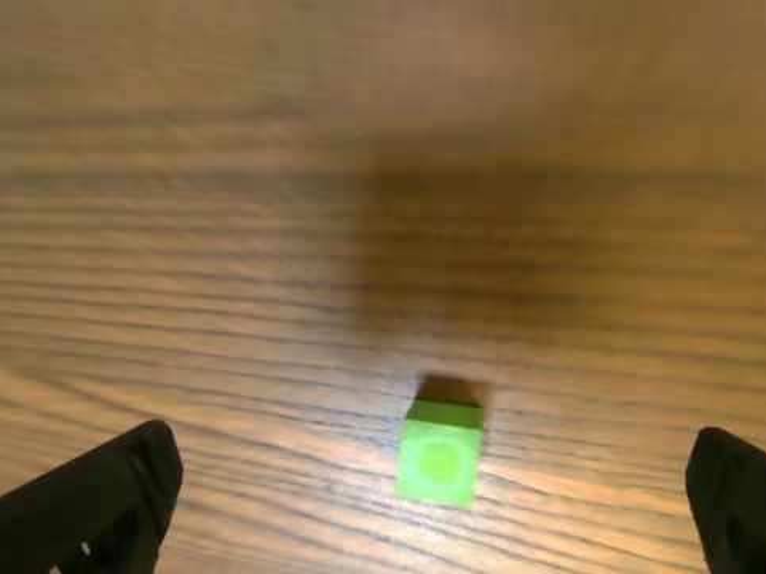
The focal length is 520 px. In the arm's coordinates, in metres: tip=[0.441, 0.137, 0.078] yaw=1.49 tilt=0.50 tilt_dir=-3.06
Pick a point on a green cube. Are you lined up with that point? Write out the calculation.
Green cube: at (441, 452)
Spot straight below the gripper: (455, 374)
Error right in the image ≈ -0.003 m
Error up in the image ≈ -0.022 m
Image right, in the arm's axes = (cos(yaw), sin(yaw)) = (cos(1.49), sin(1.49)) = (0.081, 0.997)
Image up, in the arm's axes = (-sin(yaw), cos(yaw)) = (-0.997, 0.081)
Move = error right × image right + error up × image up = -0.003 × (0.081, 0.997) + (-0.022) × (-0.997, 0.081) = (0.022, -0.005) m
Target = tip + move = (0.441, 0.137) + (0.022, -0.005) = (0.463, 0.132) m
Distance to move = √(0.022² + (-0.005)²) = 0.023 m
Lined up (within 0.02 m)? 0.023 ≥ 0.02, so no
